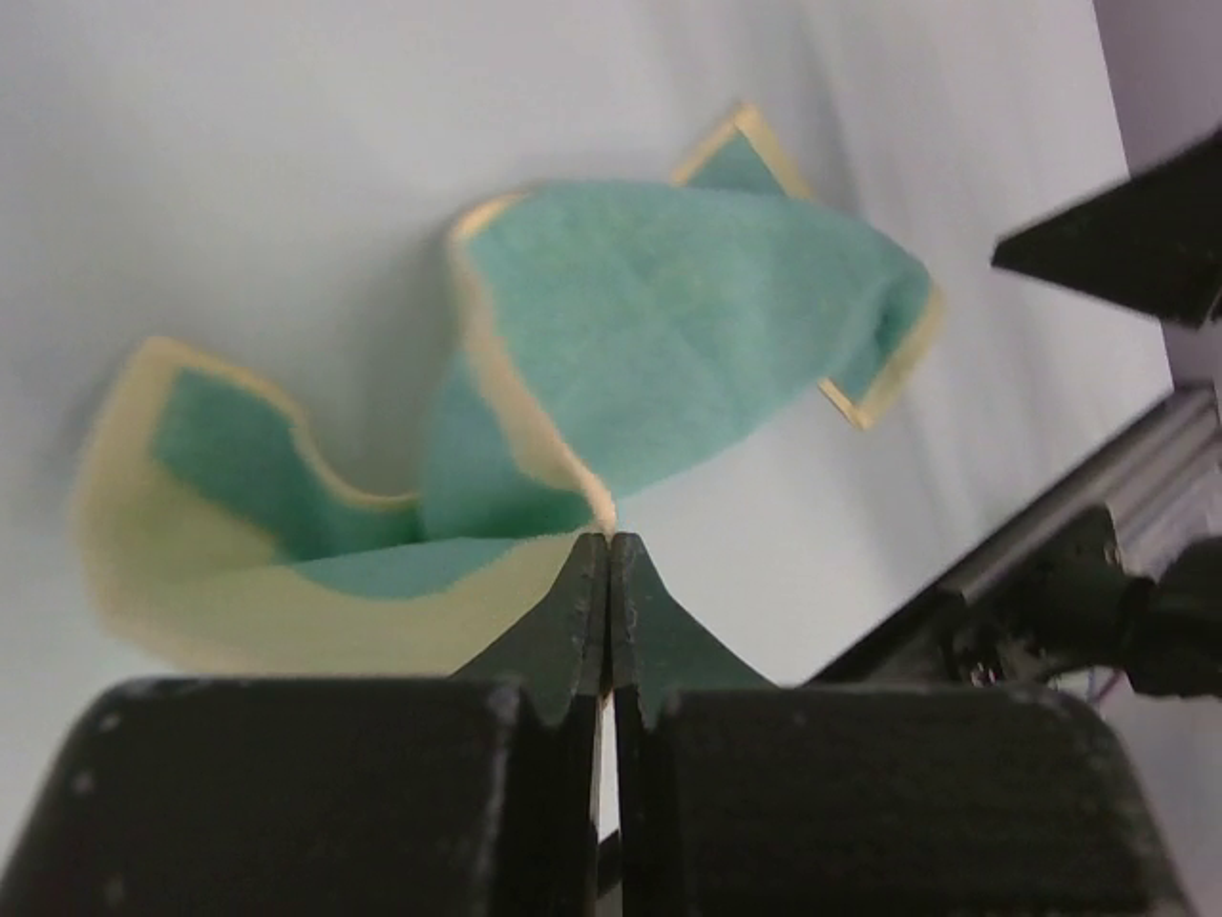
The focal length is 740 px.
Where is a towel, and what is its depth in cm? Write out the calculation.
Position in the image: (642, 319)
Edge pixels: (93, 591), (911, 256)
Size in the image = sqrt((911 - 93)^2 + (591 - 256)^2) = 884 px
Real size ≈ 39.1 cm
Distance = focal length * real size / size in the image = 740 * 39.1 / 884 = 32.7 cm
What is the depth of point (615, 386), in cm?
33.2
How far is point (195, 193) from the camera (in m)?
0.258
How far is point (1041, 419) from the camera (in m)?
0.521
